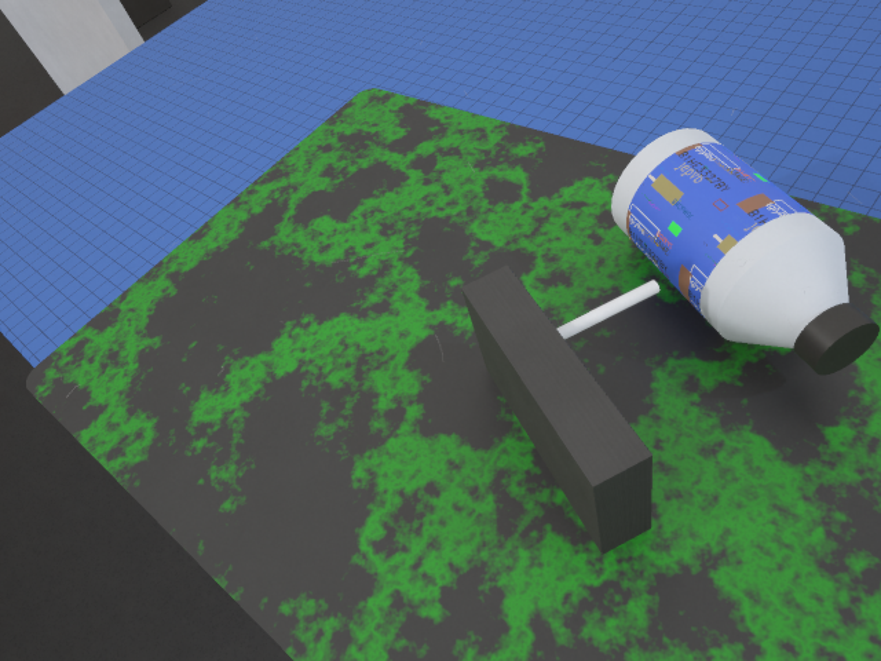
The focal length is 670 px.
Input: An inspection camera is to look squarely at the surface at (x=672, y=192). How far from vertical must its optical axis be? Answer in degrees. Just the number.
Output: 34
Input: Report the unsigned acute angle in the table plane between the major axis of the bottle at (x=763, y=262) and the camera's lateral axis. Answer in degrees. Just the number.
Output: 68
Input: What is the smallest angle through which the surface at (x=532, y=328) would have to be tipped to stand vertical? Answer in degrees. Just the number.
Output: 90
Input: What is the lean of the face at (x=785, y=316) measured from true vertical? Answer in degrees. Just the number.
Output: 27
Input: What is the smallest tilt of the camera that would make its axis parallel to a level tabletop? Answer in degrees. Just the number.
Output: 49
